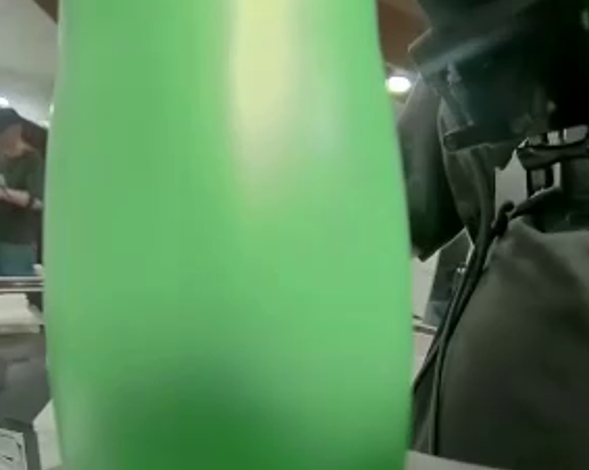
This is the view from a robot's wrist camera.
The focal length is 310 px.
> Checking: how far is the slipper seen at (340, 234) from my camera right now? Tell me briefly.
I can't find the slipper in this picture.
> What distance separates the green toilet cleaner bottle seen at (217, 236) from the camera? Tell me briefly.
Roughly 1.7 in.
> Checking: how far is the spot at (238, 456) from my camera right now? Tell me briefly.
Around 1.5 in.
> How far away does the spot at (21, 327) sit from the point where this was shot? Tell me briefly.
Looks like 26.1 in.
